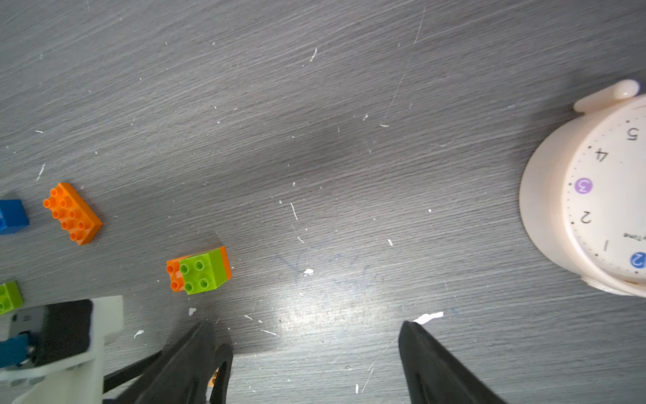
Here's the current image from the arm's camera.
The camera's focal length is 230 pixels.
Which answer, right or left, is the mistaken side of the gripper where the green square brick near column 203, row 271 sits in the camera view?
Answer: right
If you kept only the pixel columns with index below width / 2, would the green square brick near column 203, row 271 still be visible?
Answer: yes
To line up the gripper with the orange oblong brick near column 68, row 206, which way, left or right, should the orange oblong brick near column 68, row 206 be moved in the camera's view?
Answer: right
